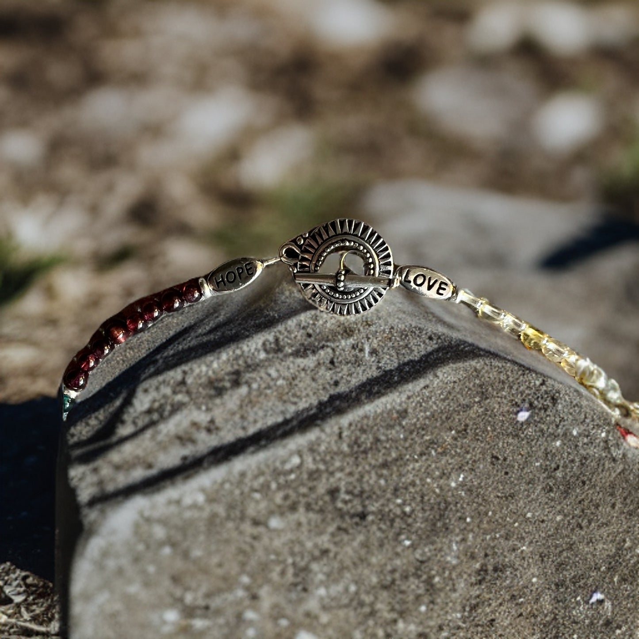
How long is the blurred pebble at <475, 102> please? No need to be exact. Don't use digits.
Forty-eight millimetres
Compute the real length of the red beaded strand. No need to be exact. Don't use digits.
Thirty-one millimetres
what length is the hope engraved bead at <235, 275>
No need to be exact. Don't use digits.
Eleven millimetres
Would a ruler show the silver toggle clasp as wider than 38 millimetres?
No
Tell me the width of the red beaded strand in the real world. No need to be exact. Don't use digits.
Five millimetres
